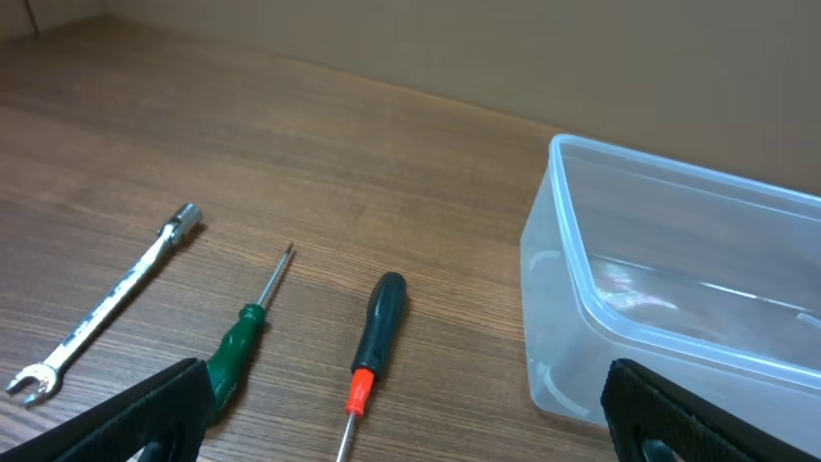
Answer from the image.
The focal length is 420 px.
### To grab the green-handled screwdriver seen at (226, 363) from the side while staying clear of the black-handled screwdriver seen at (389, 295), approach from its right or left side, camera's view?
left

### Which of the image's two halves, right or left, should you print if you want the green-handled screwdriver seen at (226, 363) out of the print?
right

